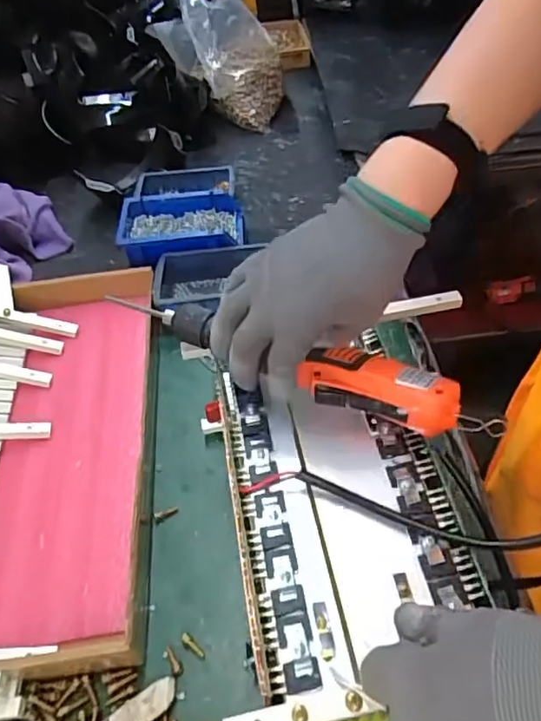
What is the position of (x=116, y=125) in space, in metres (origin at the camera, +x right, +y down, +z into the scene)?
(-0.246, -0.377, 0.885)

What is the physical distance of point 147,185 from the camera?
840 mm

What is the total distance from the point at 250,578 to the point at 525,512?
27.9 centimetres

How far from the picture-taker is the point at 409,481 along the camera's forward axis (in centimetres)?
40.4

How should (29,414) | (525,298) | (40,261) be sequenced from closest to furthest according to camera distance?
(29,414) → (40,261) → (525,298)

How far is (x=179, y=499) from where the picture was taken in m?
0.559

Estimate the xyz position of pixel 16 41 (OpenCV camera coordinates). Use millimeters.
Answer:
(-618, -776, 1326)

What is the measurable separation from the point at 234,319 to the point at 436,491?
182 millimetres

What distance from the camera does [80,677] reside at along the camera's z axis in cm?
46.9

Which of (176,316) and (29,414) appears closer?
(176,316)

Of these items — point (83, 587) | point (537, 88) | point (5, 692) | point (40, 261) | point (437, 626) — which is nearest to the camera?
point (437, 626)

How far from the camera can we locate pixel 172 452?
1.939 feet

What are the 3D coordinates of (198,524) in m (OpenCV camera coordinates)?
(-0.066, 0.148, 0.540)

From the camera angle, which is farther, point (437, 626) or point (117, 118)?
point (117, 118)

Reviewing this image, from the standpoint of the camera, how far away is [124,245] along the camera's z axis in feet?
2.304

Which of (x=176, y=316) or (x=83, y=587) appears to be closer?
(x=176, y=316)

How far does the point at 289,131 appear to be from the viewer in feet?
3.276

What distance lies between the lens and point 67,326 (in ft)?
2.251

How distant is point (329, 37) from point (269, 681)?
1271 millimetres

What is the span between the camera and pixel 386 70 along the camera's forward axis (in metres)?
1.099

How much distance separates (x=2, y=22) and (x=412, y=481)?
1.472m

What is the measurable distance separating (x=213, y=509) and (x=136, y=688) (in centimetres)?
14.7

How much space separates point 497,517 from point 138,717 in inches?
13.71
